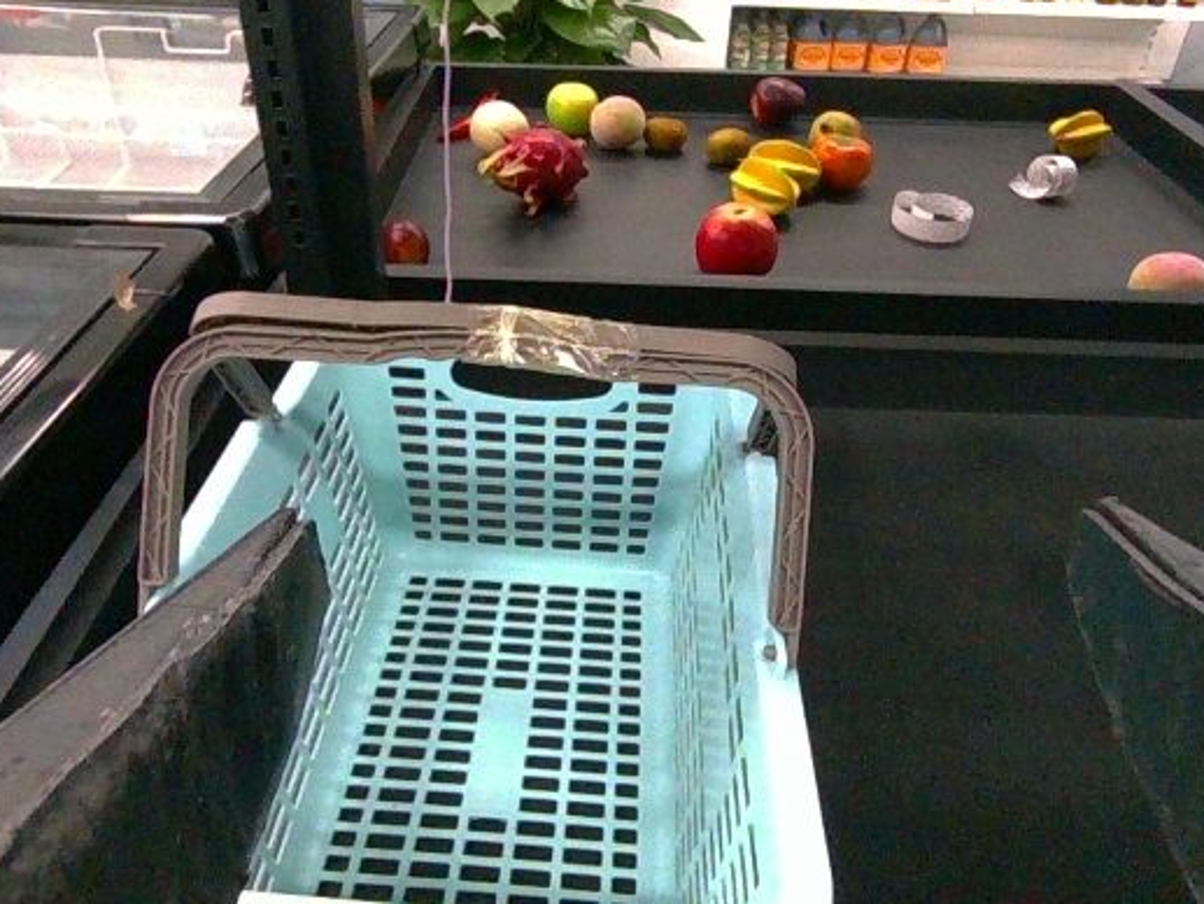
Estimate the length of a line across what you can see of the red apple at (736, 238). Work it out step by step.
True size: about 9.3 cm
Opposite edges: (697, 238), (778, 238)
Size in pixels = 778 - 697 = 81 px
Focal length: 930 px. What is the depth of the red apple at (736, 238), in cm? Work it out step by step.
Depth = focal length * true size / size in pixels = 930 * 9.3 / 81 = 106.8 cm
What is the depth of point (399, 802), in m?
0.541
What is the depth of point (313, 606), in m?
0.098
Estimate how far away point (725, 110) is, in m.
1.591
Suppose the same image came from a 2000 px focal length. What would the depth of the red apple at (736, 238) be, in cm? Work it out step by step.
Depth = focal length * true size / size in pixels = 2000 * 9.3 / 81 = 229.6 cm
